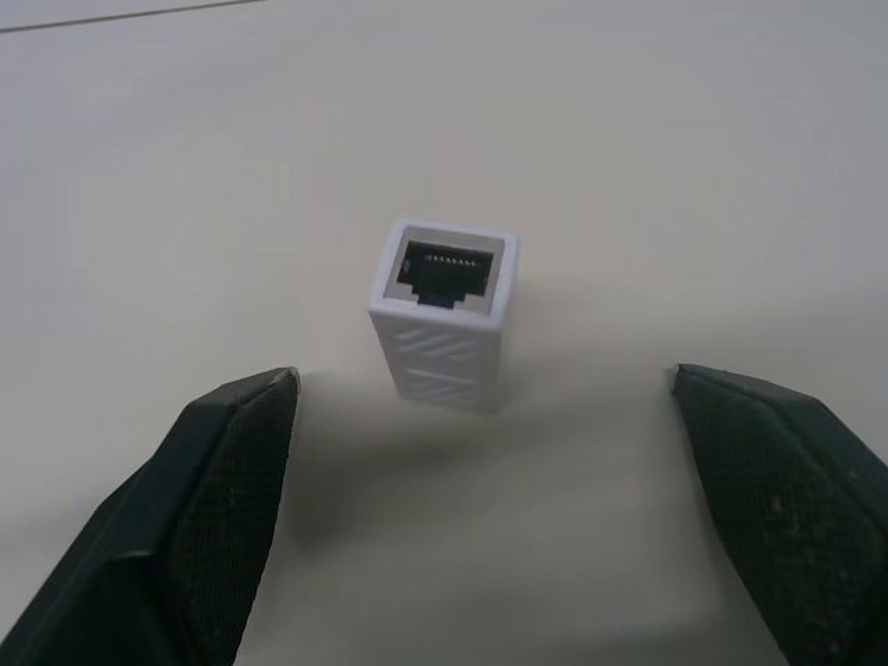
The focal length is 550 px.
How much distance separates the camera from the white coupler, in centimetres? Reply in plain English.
From where the picture was taken, the white coupler is about 7.7 cm away.
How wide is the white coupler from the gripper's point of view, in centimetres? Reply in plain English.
The white coupler is roughly 1.9 cm across.
